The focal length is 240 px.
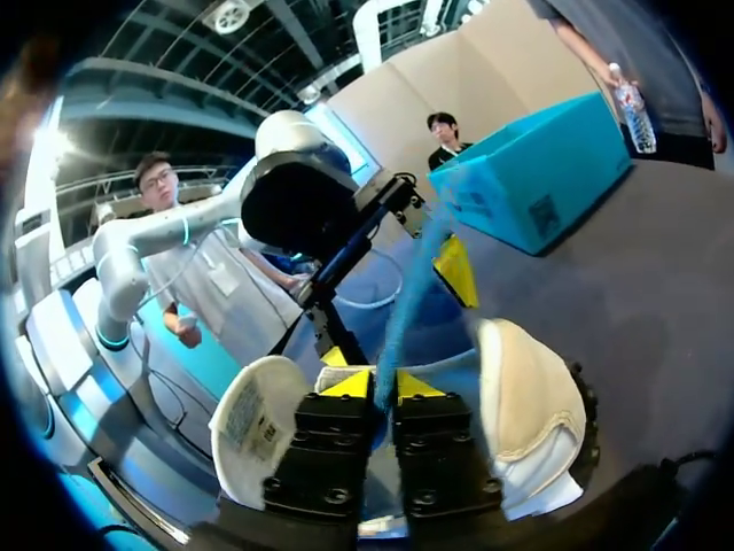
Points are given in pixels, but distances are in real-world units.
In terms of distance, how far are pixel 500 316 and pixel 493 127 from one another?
2001 mm

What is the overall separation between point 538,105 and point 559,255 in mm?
2141

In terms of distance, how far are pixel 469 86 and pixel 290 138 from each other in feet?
6.731

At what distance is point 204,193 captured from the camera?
175.14 inches

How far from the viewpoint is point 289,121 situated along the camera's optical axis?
238mm

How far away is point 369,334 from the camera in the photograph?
1.389ft

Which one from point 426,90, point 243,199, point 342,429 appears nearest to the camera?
point 342,429

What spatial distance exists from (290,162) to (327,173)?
2.9cm

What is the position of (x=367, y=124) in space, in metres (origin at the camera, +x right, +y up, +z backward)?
(-0.124, 1.251, -1.624)

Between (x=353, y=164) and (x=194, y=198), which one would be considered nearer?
(x=353, y=164)

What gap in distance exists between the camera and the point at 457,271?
127 millimetres

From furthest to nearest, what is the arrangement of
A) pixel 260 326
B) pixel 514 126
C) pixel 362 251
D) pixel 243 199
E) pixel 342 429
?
pixel 260 326 → pixel 514 126 → pixel 362 251 → pixel 243 199 → pixel 342 429

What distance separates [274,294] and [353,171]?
1.224 meters

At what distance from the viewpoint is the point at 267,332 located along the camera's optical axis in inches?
31.57

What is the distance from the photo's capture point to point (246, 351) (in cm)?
74.3

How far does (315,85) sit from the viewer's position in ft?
13.055

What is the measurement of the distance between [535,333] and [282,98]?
250.32 inches

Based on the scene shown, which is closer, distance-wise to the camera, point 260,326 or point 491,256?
point 491,256

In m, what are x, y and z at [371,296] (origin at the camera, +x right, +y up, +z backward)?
(-0.029, -0.034, -0.574)

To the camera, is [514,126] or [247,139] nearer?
[514,126]

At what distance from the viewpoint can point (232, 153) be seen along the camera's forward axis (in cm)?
447.7

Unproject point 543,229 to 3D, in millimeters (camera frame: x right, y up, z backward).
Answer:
(202, 67, -252)

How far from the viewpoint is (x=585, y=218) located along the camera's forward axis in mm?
237
